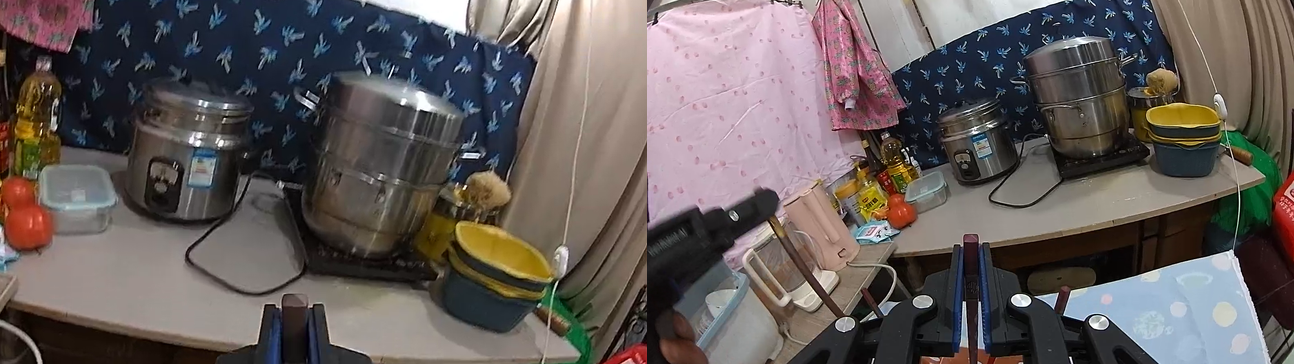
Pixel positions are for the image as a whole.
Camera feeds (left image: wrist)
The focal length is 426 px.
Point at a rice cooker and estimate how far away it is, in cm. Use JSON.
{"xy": [186, 166], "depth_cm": 76.4}
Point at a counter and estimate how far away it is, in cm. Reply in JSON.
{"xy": [170, 281], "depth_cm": 65.7}
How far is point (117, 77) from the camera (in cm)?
96.7
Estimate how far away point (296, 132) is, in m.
1.09
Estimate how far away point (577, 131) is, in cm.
93.3
